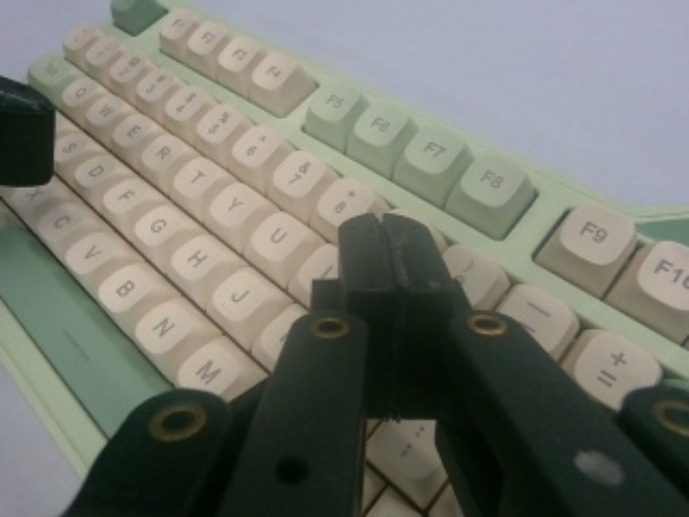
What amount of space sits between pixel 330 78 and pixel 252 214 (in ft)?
0.207

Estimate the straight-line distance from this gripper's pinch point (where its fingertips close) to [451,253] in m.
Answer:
0.020

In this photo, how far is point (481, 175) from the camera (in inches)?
4.83

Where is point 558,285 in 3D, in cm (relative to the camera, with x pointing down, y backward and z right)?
(0.7, -11.3, 5.2)

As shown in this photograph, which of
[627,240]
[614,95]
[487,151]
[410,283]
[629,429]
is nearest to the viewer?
[629,429]

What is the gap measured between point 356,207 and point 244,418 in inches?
2.95

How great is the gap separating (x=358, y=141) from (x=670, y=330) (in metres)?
0.092

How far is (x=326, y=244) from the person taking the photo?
0.418ft

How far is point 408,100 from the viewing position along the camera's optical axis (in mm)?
200

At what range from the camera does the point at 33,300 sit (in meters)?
0.133

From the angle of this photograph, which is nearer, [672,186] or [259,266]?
[259,266]

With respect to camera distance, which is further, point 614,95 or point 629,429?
point 614,95

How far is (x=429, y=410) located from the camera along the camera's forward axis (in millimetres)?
82

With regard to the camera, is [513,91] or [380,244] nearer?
[380,244]

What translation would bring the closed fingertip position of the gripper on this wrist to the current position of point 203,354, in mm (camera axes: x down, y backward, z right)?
(15, -3, -44)

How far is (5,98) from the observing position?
11.5cm

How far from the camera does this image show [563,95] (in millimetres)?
190

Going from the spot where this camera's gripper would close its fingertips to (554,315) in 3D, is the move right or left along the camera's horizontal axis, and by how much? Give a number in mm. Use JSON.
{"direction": "right", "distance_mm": 37}

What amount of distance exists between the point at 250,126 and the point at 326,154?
0.092 feet

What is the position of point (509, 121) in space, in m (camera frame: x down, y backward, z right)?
(-0.055, -0.186, 0.066)

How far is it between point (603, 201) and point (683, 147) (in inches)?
2.76

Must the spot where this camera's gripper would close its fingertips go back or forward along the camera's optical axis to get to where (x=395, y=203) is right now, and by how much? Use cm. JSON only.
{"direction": "forward", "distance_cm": 2.1}

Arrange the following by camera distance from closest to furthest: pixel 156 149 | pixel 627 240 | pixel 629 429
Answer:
pixel 629 429 → pixel 627 240 → pixel 156 149

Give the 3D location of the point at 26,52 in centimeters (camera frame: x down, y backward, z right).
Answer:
(-11.5, -26.0, -17.8)

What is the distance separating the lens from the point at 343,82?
14.9 cm

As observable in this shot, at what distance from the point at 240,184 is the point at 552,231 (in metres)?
0.089

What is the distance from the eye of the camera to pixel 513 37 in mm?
213
